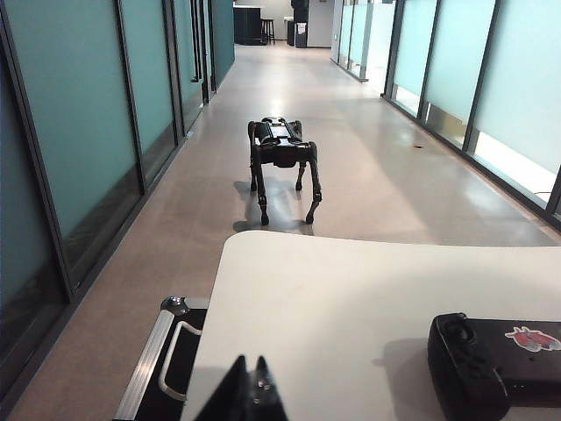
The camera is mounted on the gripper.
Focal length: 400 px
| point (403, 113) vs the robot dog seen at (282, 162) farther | Point (403, 113) |
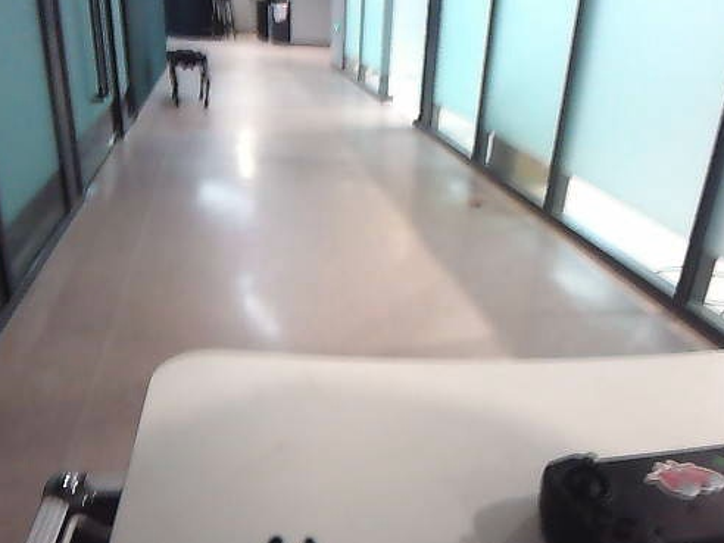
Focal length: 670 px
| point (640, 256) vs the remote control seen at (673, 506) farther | Point (640, 256) |
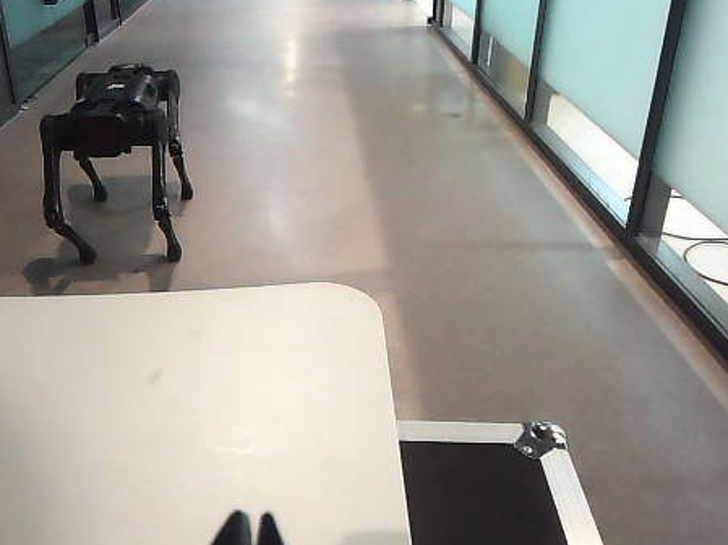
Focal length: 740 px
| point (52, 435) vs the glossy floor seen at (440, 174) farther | The glossy floor seen at (440, 174) |
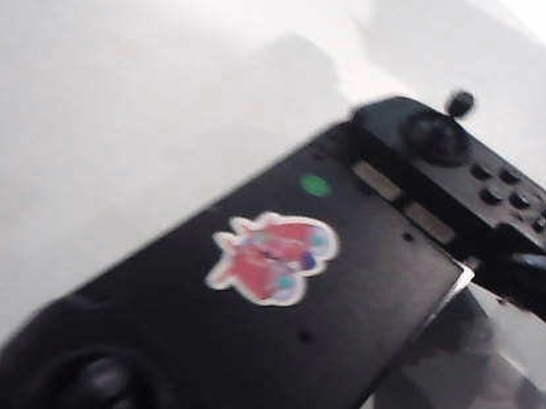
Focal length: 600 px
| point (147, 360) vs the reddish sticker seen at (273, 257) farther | The reddish sticker seen at (273, 257) |
